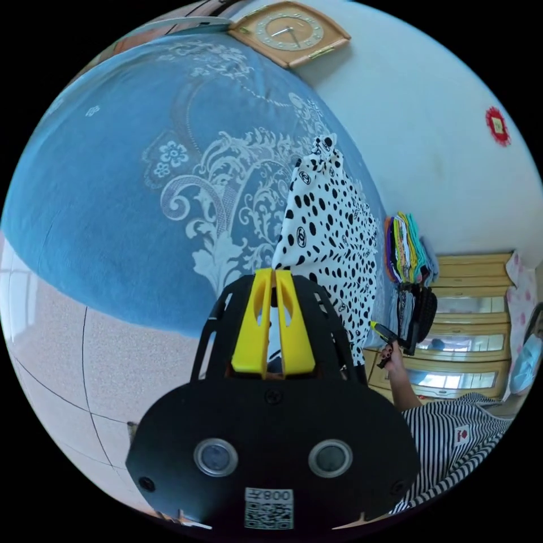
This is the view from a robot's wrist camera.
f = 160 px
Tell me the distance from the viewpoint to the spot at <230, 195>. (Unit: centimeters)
Its depth is about 22.5 cm.
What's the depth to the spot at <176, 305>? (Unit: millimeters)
Approximately 171 mm.
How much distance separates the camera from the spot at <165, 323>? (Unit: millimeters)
Close to 166 mm.
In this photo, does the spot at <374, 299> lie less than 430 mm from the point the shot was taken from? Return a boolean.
False
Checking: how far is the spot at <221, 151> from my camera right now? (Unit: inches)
Somewhere near 8.2 in.
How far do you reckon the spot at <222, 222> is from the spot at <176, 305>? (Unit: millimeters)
Just about 131 mm.
